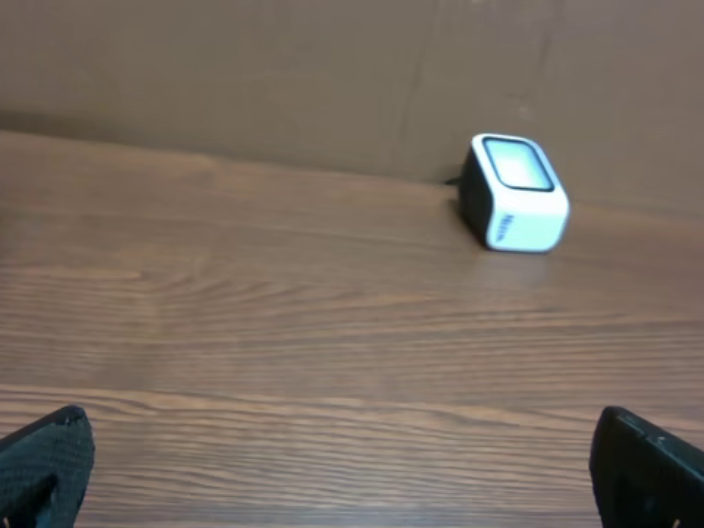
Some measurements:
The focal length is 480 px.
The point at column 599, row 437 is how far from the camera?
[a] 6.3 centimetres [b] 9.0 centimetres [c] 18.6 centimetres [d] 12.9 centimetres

b

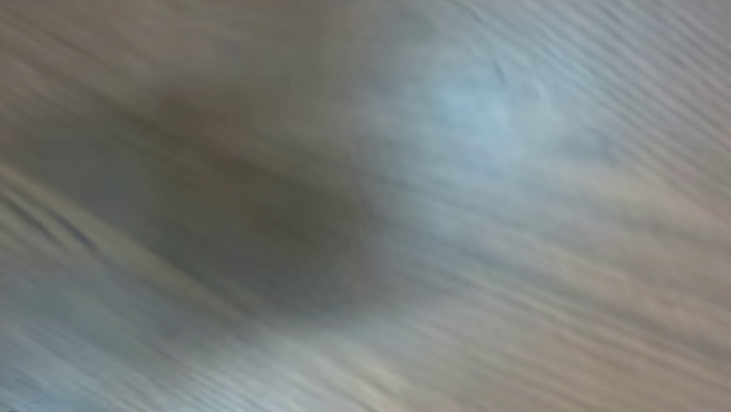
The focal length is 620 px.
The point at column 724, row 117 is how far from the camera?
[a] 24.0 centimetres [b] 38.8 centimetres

a

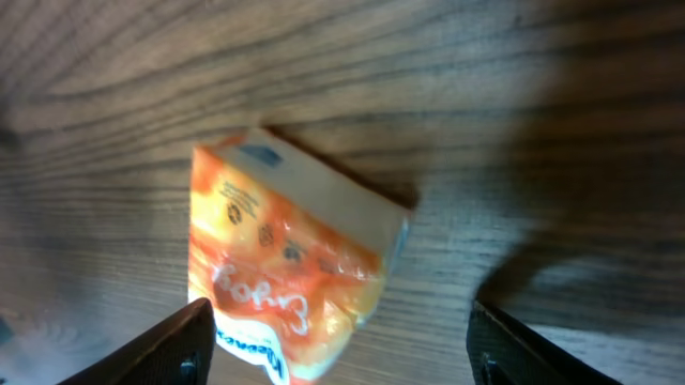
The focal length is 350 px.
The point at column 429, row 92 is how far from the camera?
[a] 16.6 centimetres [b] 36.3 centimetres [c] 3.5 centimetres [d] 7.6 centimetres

d

